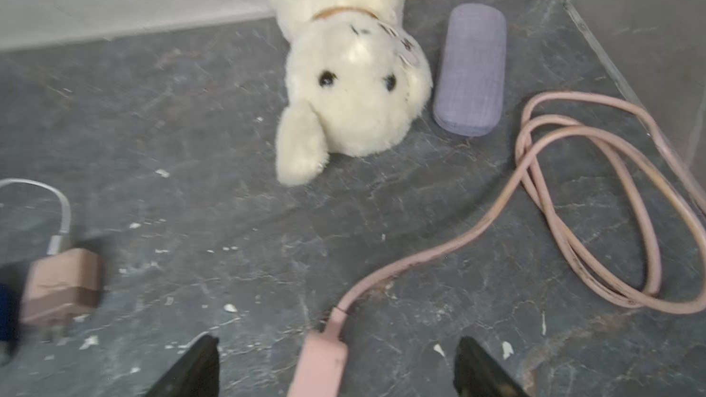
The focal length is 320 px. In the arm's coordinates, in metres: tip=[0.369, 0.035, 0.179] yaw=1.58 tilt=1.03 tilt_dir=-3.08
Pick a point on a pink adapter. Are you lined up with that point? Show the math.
Pink adapter: at (62, 292)
Going straight down, the gripper lands at: (363, 372)
Error right in the picture ≈ -0.230 m
Error up in the picture ≈ 0.047 m
Picture right, in the arm's axes = (cos(yaw), sin(yaw)) = (cos(1.58), sin(1.58)) = (-0.009, 1.000)
Picture up, in the arm's axes = (-sin(yaw), cos(yaw)) = (-1.000, -0.009)
Move = error right * picture right + error up * picture up = -0.230 * (-0.009, 1.000) + 0.047 * (-1.000, -0.009) = (-0.045, -0.230) m
New position = tip + move = (0.369, 0.035) + (-0.045, -0.230) = (0.324, -0.195) m
Length of the move = sqrt((-0.045)^2 + (-0.230)^2) = 0.234 m
Lined up (within 0.02 m)? 0.234 >= 0.02, so no
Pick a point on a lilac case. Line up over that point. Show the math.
Lilac case: at (471, 71)
Going straight down, the gripper lands at: (363, 372)
Error right in the picture ≈ 0.113 m
Error up in the picture ≈ 0.232 m
Picture right, in the arm's axes = (cos(yaw), sin(yaw)) = (cos(1.58), sin(1.58)) = (-0.009, 1.000)
Picture up, in the arm's axes = (-sin(yaw), cos(yaw)) = (-1.000, -0.009)
Move = error right * picture right + error up * picture up = 0.113 * (-0.009, 1.000) + 0.232 * (-1.000, -0.009) = (-0.233, 0.111) m
New position = tip + move = (0.369, 0.035) + (-0.233, 0.111) = (0.136, 0.146) m
Length of the move = sqrt((-0.233)^2 + 0.111^2) = 0.258 m
Lined up before the move (within 0.02 m)? 0.258 >= 0.02, so no
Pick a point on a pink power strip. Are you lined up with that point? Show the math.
Pink power strip: at (316, 386)
Going straight down, the gripper lands at: (363, 372)
Error right in the picture ≈ -0.027 m
Error up in the picture ≈ -0.009 m
Picture right, in the arm's axes = (cos(yaw), sin(yaw)) = (cos(1.58), sin(1.58)) = (-0.009, 1.000)
Picture up, in the arm's axes = (-sin(yaw), cos(yaw)) = (-1.000, -0.009)
Move = error right * picture right + error up * picture up = -0.027 * (-0.009, 1.000) + (-0.009) * (-1.000, -0.009) = (0.009, -0.027) m
New position = tip + move = (0.369, 0.035) + (0.009, -0.027) = (0.378, 0.008) m
Length of the move = sqrt(0.009^2 + (-0.027)^2) = 0.028 m
Lined up (within 0.02 m)? 0.028 >= 0.02, so no
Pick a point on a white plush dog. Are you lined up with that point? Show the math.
White plush dog: at (346, 55)
Going straight down, the gripper lands at: (363, 372)
Error right in the picture ≈ -0.004 m
Error up in the picture ≈ 0.196 m
Picture right, in the arm's axes = (cos(yaw), sin(yaw)) = (cos(1.58), sin(1.58)) = (-0.009, 1.000)
Picture up, in the arm's axes = (-sin(yaw), cos(yaw)) = (-1.000, -0.009)
Move = error right * picture right + error up * picture up = -0.004 * (-0.009, 1.000) + 0.196 * (-1.000, -0.009) = (-0.196, -0.006) m
New position = tip + move = (0.369, 0.035) + (-0.196, -0.006) = (0.173, 0.029) m
Length of the move = sqrt((-0.196)^2 + (-0.006)^2) = 0.196 m
Lined up (within 0.02 m)? 0.196 >= 0.02, so no
